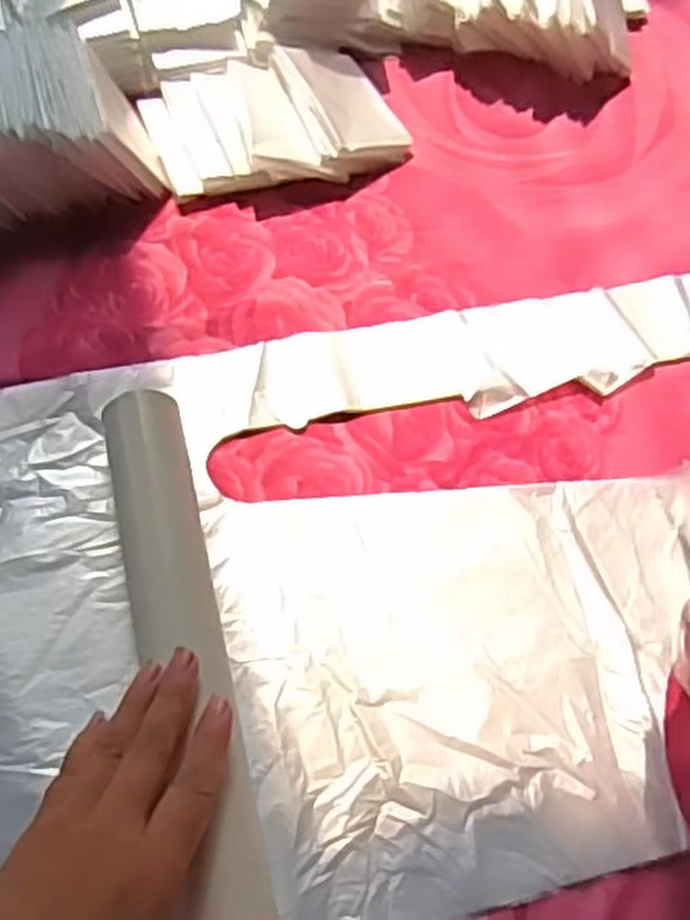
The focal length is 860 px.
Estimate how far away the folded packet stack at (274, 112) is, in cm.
52.8
